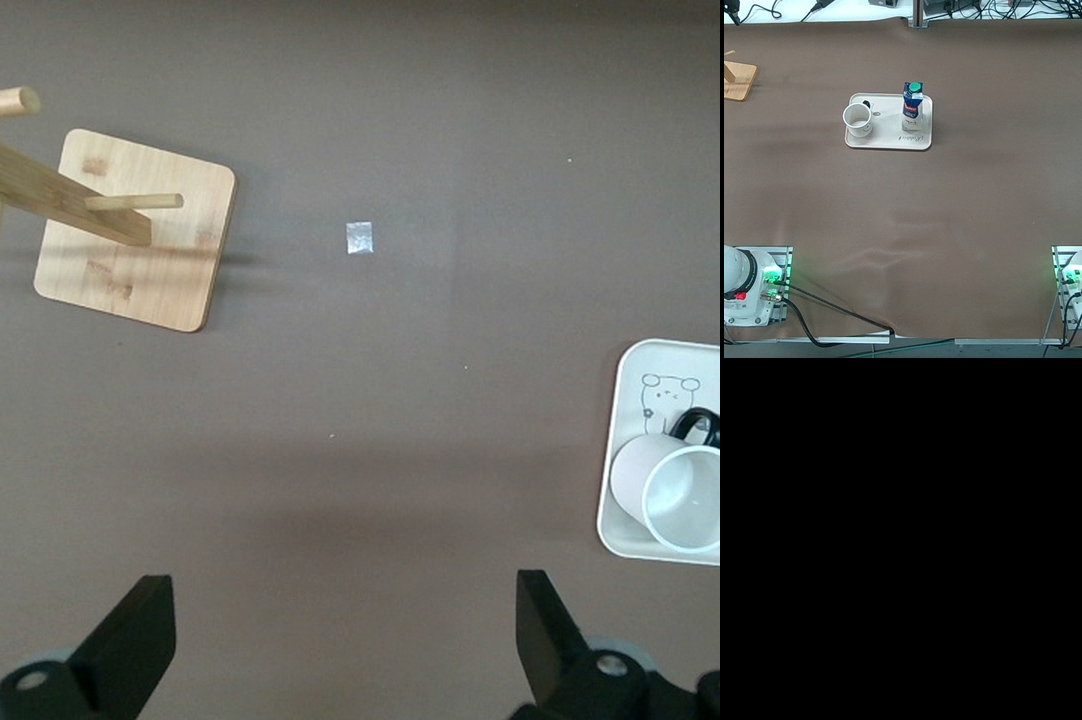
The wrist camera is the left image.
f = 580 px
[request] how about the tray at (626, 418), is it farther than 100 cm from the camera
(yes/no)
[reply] no
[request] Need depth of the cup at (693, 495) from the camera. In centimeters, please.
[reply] 56.1
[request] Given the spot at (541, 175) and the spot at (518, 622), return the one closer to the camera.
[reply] spot at (518, 622)
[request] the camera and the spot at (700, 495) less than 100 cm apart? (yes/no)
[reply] yes
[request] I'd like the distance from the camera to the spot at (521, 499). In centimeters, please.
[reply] 57.1
